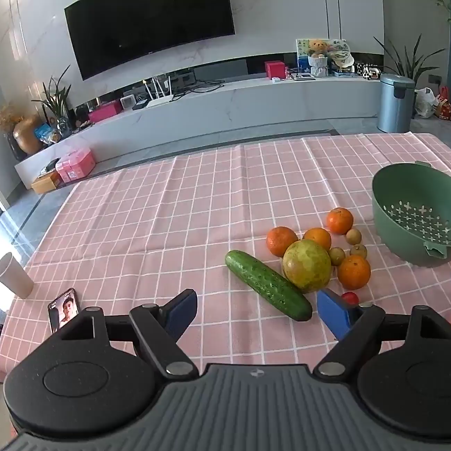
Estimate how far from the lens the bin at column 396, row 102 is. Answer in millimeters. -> Around 1338 mm.
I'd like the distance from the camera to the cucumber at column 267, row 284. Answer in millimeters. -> The camera is 318 mm from the cucumber at column 267, row 284.
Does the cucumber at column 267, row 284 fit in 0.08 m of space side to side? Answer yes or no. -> yes
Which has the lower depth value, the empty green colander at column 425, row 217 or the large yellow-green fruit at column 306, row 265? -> The closer one is the large yellow-green fruit.
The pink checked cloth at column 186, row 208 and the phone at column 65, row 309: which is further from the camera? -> The farther one is the pink checked cloth.
